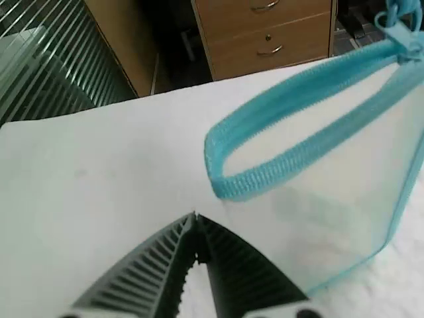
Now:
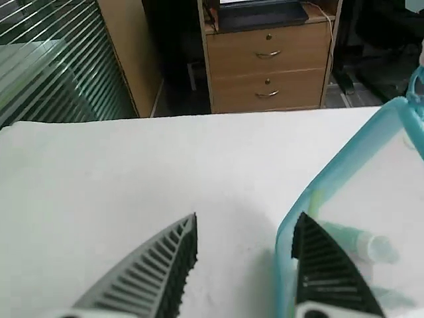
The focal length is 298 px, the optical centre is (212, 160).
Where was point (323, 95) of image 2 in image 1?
[331, 43]
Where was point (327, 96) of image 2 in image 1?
[335, 44]
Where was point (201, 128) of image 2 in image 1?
[197, 100]
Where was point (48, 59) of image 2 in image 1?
[31, 51]
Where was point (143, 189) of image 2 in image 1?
[141, 178]
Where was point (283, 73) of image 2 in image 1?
[284, 25]
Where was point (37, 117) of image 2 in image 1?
[30, 114]
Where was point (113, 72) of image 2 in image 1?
[103, 54]
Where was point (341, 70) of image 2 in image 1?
[347, 13]
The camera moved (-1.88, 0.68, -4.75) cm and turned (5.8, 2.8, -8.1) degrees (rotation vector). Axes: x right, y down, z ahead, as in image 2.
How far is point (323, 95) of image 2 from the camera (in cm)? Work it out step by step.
Match in image 1: (331, 43)
Lens distortion: small
Corrected for the turn = (331, 43) rotated by (-5.8, -2.8, 8.1) degrees = (324, 94)
Disparity in x = 324 - 323 = 1 px, too small to triangulate
Depth by eye ≈ 143.8 cm
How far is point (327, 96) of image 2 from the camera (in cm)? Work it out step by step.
Match in image 1: (335, 44)
Lens distortion: small
Corrected for the turn = (335, 44) rotated by (-5.8, -2.8, 8.1) degrees = (327, 96)
Disparity in x = 327 - 327 = 0 px, too small to triangulate
Depth by eye ≈ 201.8 cm
